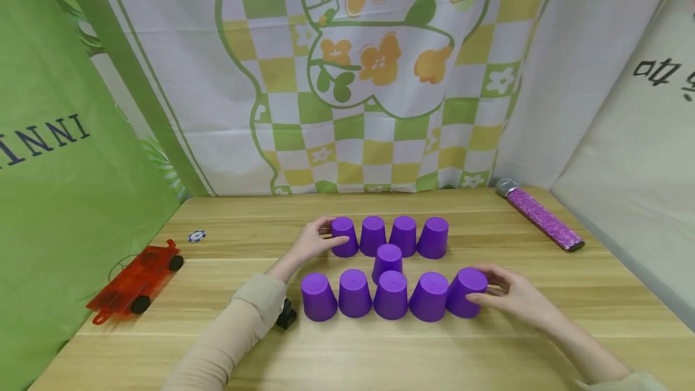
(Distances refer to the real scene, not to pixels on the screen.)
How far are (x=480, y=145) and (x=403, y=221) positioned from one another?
0.311 m

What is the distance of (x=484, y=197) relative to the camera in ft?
2.233

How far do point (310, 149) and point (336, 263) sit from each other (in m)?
0.299

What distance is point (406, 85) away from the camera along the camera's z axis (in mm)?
514

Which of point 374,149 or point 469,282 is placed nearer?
point 469,282

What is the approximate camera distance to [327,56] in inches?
18.95

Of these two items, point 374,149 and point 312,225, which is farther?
point 374,149

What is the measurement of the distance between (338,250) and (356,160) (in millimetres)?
250

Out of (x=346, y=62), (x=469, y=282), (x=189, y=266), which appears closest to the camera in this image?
(x=469, y=282)

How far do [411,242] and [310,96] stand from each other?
38.9cm

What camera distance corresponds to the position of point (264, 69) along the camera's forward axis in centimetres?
54.5

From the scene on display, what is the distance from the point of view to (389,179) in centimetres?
68.1

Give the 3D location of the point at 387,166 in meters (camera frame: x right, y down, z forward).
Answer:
(0.110, -0.079, 0.652)

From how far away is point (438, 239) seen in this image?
1.695 feet

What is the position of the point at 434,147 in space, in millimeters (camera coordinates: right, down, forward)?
(230, -134, 659)

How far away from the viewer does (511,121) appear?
23.98 inches

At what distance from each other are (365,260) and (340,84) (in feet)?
1.309

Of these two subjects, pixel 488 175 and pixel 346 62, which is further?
pixel 488 175

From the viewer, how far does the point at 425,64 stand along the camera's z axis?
48.3cm

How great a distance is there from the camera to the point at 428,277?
1.351ft

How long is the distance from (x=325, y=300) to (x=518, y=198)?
52.9 centimetres

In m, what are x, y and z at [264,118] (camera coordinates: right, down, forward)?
(-0.178, -0.192, 0.593)

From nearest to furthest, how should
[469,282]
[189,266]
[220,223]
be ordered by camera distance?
[469,282] → [189,266] → [220,223]
